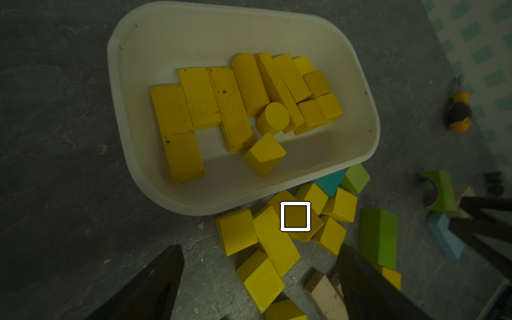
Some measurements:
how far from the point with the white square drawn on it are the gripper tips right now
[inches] 3.9 inches, roughly.
